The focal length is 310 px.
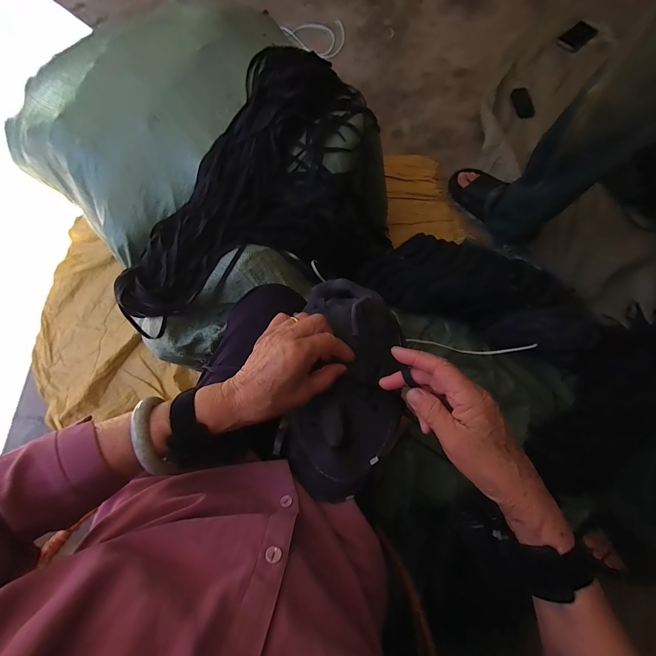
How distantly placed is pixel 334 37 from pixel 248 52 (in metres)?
0.78

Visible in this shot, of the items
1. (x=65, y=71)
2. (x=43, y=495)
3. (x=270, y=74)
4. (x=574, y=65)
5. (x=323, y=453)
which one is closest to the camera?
(x=43, y=495)

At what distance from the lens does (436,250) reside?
0.77m

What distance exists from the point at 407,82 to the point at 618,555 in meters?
1.49

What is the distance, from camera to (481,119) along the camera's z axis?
101.4 cm

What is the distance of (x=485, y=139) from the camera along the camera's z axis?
98.1 cm

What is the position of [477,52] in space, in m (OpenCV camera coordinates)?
(0.549, -1.007, 1.137)

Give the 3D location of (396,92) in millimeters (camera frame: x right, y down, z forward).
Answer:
(242, -833, 1099)

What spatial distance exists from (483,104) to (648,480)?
1137mm

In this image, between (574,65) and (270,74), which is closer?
(270,74)

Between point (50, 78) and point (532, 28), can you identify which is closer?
point (50, 78)

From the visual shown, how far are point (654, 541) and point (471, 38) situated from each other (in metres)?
1.60

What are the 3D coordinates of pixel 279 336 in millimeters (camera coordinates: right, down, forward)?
(-50, 9, 319)

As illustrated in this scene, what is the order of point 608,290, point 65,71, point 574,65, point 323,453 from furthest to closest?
point 574,65, point 608,290, point 65,71, point 323,453

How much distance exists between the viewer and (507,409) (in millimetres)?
811

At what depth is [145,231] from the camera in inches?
23.16

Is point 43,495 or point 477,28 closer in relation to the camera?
point 43,495

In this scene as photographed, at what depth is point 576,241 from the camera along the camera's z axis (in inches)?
36.62

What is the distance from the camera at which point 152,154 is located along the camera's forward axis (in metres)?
0.58

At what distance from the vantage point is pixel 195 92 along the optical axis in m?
0.60

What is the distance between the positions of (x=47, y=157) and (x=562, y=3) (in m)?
1.79

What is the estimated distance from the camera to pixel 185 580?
21.9cm

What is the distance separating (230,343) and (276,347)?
0.14 m
